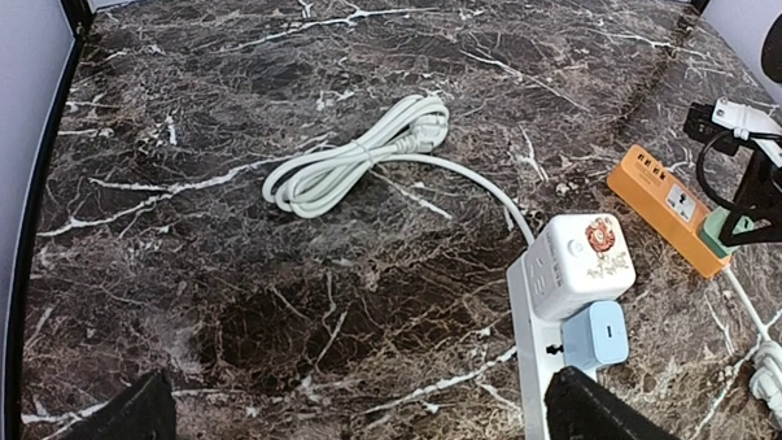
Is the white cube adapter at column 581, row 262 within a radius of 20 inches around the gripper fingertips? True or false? True
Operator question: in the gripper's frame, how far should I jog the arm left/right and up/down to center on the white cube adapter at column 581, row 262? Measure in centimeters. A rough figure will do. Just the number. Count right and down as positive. (14, 7)
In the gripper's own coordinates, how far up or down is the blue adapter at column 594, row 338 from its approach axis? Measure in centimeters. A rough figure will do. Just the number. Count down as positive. 11
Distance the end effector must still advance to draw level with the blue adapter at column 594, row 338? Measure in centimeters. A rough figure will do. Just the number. 11
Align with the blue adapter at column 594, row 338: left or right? right
